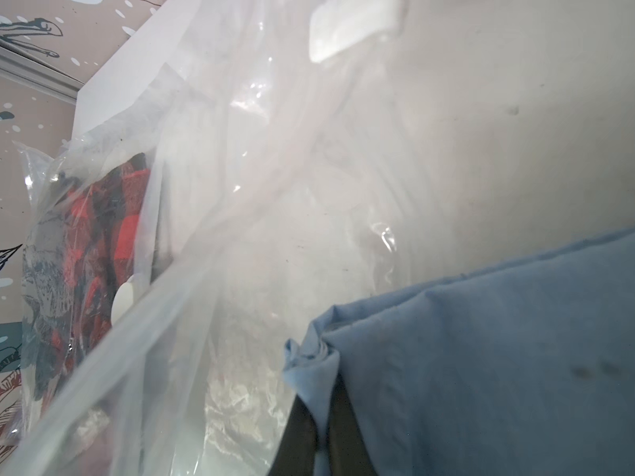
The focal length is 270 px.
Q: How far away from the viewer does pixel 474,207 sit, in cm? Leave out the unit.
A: 11.0
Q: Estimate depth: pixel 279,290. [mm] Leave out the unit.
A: 164
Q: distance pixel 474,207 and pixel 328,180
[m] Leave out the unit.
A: 0.073
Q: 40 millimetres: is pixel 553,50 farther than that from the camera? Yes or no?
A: yes
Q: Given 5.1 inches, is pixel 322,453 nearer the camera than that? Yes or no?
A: yes
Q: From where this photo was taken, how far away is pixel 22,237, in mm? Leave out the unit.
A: 521
